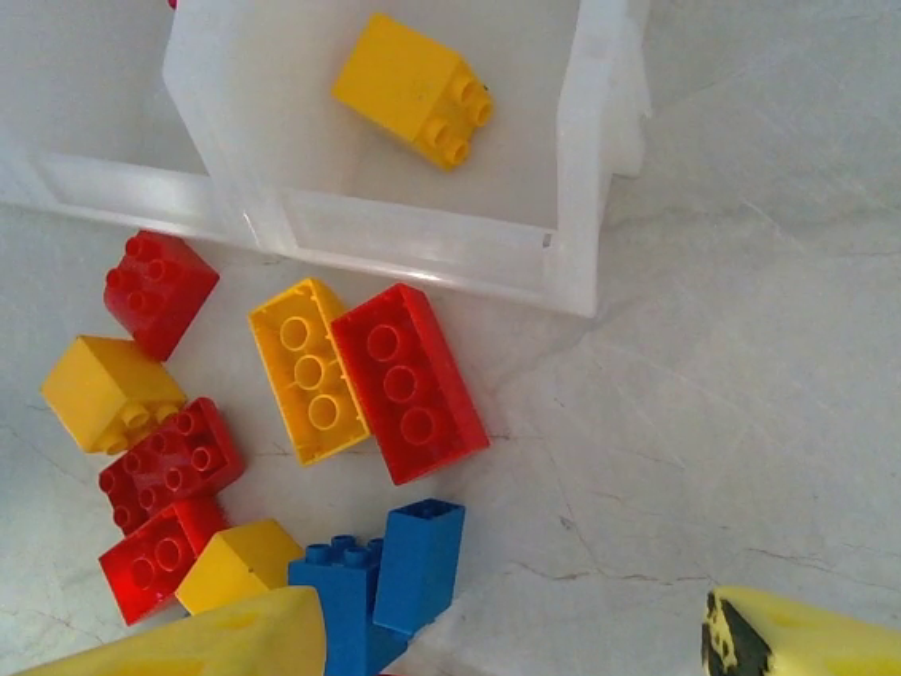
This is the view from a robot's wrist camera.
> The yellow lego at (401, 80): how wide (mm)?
Something like 32 mm.
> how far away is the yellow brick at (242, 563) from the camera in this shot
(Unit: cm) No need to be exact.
About 22 cm from the camera.
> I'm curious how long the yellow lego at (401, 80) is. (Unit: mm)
Approximately 47 mm.
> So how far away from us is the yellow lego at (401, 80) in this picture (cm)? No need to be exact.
21 cm from the camera.
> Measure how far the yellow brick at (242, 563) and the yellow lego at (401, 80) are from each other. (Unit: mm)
Just about 177 mm.
